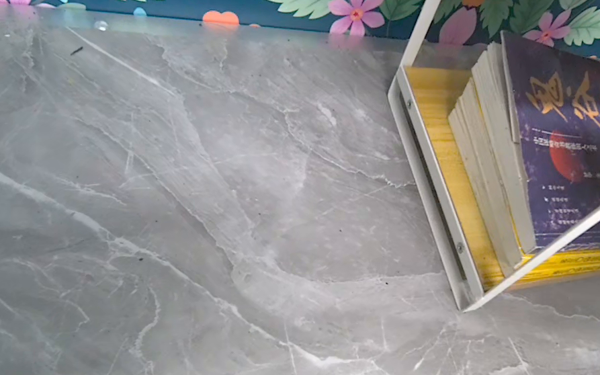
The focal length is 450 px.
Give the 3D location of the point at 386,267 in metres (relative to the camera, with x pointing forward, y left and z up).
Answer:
(0.336, -0.066, -0.058)

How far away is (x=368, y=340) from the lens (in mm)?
301

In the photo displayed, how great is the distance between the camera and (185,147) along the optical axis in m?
0.359

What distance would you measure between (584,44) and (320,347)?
517 mm

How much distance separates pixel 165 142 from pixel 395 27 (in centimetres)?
27.6

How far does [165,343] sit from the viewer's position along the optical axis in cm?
27.9

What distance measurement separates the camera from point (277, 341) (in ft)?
0.954

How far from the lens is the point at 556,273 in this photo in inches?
12.28

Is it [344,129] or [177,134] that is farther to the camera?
[344,129]

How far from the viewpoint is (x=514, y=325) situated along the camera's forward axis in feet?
1.078

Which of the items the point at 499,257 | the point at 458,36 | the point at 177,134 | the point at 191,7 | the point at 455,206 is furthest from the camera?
the point at 458,36

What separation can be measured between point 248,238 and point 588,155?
260mm

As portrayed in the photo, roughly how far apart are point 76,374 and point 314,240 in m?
0.168

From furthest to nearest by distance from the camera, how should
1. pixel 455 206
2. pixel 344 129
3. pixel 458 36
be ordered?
1. pixel 458 36
2. pixel 344 129
3. pixel 455 206

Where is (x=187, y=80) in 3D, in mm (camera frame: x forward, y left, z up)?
(395, 88, 77)

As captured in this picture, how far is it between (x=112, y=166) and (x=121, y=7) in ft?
0.539

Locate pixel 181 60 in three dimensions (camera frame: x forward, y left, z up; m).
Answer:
(0.406, 0.094, 0.094)

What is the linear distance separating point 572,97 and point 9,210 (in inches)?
15.74

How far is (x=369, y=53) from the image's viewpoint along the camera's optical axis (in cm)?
46.3

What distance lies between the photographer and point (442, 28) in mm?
510

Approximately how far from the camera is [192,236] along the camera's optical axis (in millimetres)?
321

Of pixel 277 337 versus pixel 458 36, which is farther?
pixel 458 36

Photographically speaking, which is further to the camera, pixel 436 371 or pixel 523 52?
pixel 523 52
